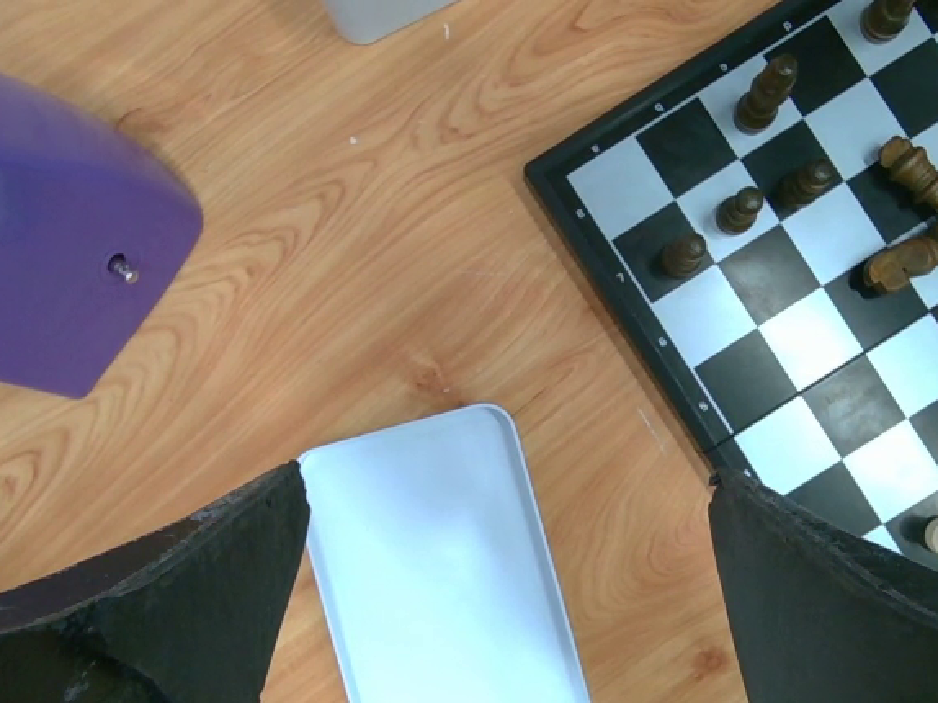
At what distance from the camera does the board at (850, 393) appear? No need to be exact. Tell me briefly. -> The depth of the board at (850, 393) is 29 centimetres.
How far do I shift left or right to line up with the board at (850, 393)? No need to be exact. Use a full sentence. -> Seen from the wrist camera, the board at (850, 393) is offset from the fingertips by 14 centimetres right.
